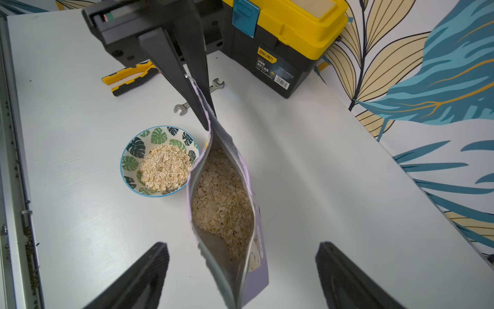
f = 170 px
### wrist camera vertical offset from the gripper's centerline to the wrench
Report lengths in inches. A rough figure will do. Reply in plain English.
Moving 1 inch up aligns it.

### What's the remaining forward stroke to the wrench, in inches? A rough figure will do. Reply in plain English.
16 inches from the fingertips.

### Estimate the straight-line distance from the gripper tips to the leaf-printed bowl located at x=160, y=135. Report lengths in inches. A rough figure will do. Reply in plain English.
11 inches, roughly.

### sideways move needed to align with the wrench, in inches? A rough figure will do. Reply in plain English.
Something like 3 inches left.

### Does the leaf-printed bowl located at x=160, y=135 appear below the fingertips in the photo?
No.

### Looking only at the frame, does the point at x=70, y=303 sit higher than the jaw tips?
No.

